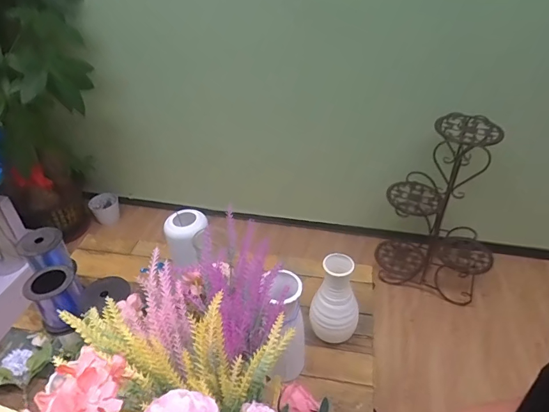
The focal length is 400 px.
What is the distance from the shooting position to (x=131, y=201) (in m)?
2.513

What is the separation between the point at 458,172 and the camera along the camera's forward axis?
1473mm

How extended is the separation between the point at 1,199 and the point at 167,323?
196.7 cm

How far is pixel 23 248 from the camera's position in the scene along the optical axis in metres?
0.845

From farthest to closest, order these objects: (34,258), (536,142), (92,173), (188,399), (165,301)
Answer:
(92,173), (536,142), (34,258), (165,301), (188,399)

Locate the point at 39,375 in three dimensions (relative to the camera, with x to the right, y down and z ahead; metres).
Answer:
(-0.479, 0.346, 0.817)

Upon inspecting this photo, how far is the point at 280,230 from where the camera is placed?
2300mm

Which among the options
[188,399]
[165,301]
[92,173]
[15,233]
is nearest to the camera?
[188,399]

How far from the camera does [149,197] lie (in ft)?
8.366

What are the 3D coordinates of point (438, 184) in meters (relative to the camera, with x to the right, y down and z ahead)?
(0.758, -0.099, 1.852)

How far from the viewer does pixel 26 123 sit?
187.9 centimetres

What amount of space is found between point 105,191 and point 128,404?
242.2 centimetres

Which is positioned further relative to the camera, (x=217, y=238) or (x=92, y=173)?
(x=92, y=173)

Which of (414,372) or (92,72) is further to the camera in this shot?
(92,72)

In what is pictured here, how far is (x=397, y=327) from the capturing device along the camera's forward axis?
1.765 m

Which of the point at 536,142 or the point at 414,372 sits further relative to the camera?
the point at 414,372

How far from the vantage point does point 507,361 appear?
1566 millimetres

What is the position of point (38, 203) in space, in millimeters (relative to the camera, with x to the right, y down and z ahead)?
(-1206, -11, 2051)

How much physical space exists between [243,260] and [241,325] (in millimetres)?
84

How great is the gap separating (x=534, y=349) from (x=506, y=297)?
250mm

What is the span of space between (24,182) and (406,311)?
1.932 meters

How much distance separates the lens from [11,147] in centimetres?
185.3

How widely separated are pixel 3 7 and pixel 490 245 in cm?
239.9
